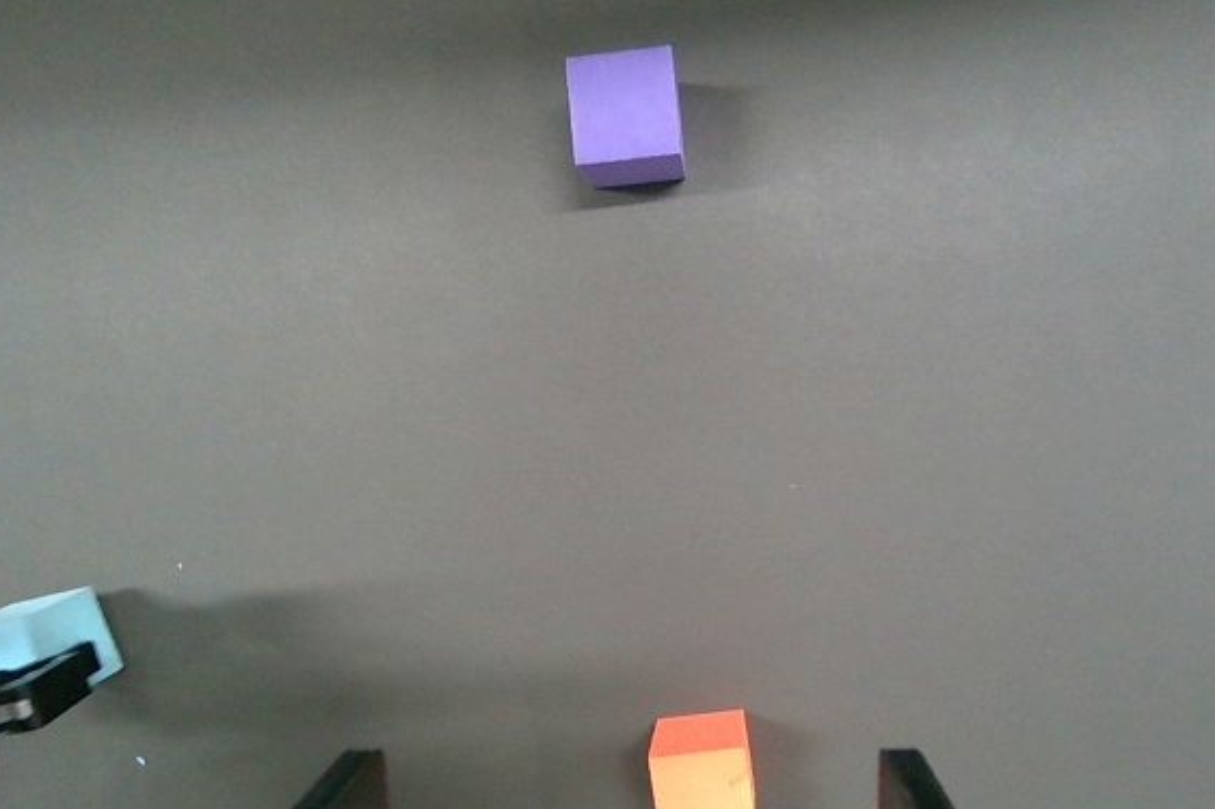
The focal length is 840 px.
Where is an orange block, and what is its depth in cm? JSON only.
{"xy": [703, 777], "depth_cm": 51.6}
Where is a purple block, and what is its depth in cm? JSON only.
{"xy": [628, 113], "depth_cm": 47.0}
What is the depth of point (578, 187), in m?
0.53
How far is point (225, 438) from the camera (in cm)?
57.2
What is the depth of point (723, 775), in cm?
51.5
